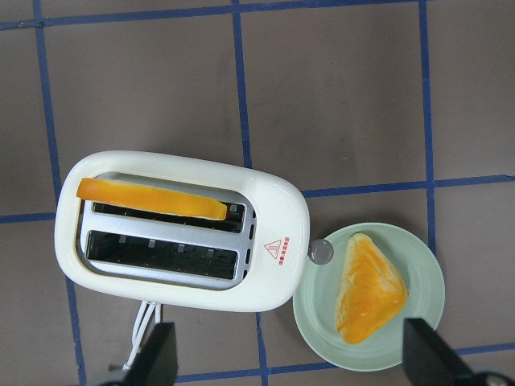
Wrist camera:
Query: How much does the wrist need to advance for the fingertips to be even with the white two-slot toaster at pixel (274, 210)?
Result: roughly 16.9 cm
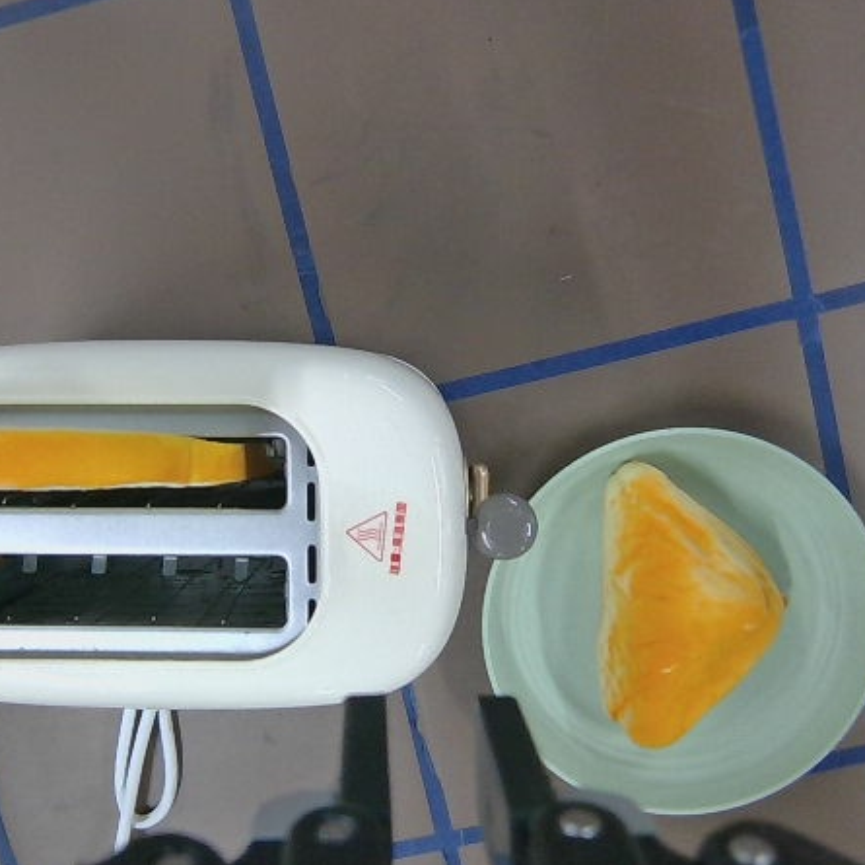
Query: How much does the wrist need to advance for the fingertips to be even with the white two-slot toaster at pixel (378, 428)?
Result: roughly 15.1 cm
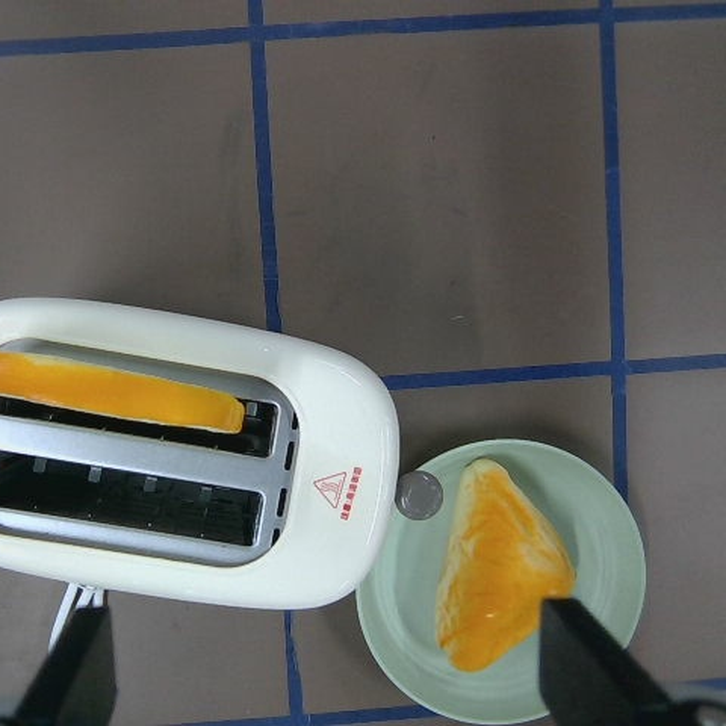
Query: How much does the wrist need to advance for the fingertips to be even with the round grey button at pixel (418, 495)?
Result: roughly 18.5 cm
